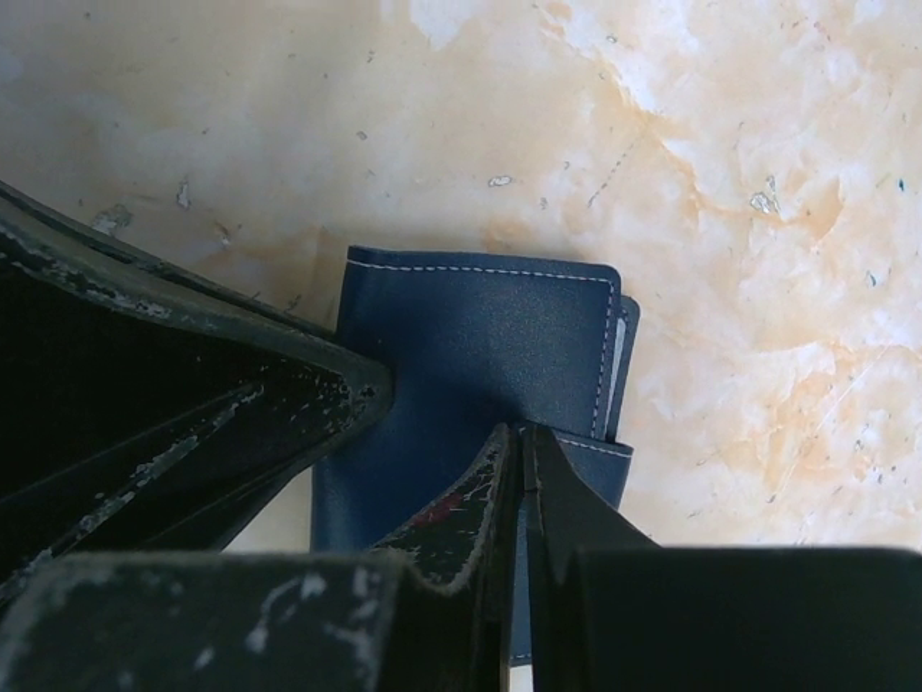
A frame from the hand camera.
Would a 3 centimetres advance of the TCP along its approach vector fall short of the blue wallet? no
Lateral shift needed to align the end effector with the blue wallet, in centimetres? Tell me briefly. Maybe 0.5 centimetres left.
